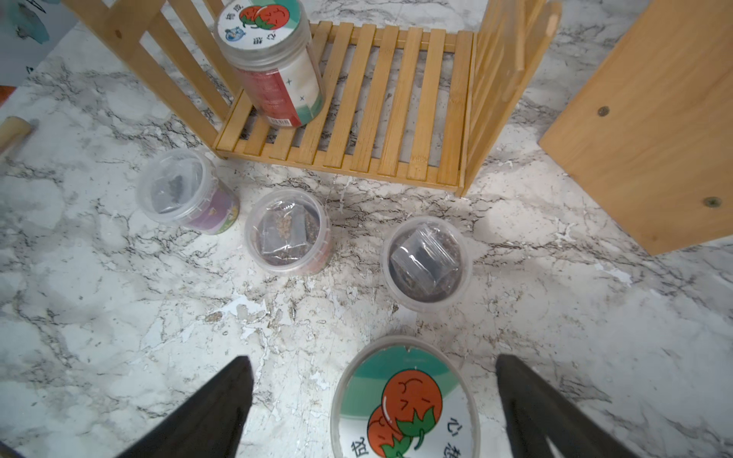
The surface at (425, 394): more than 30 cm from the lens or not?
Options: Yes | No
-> No
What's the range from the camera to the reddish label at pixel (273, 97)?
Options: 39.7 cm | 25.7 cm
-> 25.7 cm
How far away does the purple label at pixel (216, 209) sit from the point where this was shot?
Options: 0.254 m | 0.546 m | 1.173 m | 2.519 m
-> 0.254 m
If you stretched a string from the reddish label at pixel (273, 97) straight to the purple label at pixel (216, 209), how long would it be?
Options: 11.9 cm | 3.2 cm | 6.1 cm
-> 11.9 cm
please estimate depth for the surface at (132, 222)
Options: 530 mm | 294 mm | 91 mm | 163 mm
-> 294 mm
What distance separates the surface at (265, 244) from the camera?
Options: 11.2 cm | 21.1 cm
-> 21.1 cm
